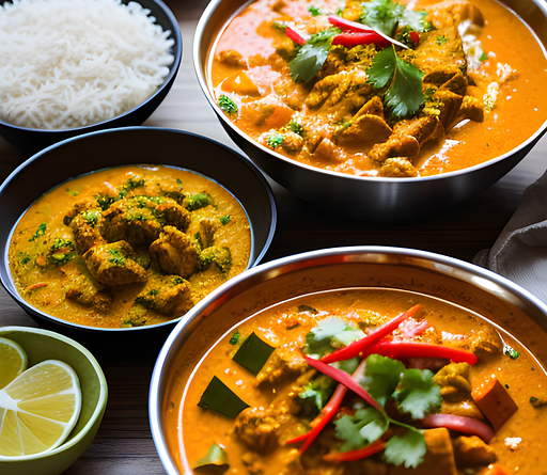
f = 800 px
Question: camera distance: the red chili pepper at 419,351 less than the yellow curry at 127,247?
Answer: Yes.

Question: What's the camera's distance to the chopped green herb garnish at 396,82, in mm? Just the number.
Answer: 540

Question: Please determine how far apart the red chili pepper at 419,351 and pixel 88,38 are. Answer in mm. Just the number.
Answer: 392

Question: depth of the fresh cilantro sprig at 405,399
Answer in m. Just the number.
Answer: 0.383

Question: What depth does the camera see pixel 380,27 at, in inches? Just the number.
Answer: 23.0

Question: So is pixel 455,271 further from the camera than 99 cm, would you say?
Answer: No.

